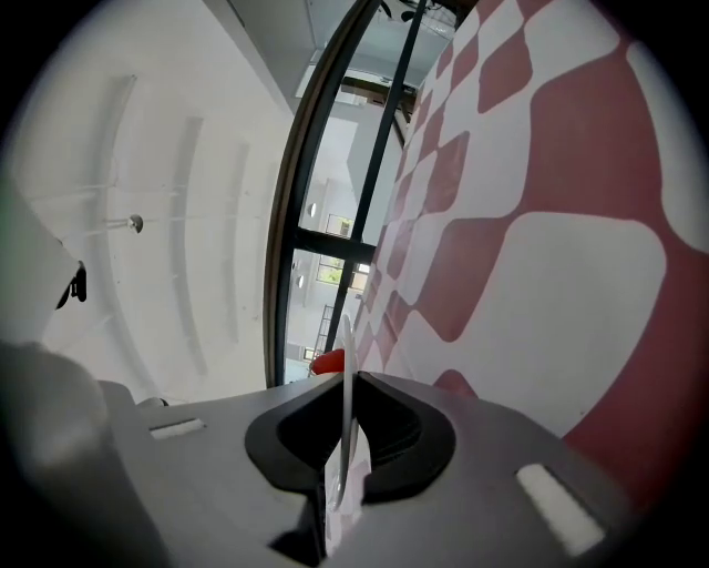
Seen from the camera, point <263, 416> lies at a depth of 2.0in.
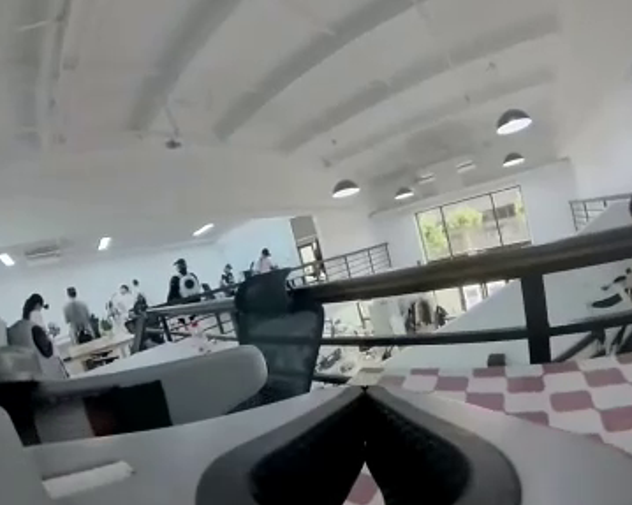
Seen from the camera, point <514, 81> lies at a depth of 123.7in.
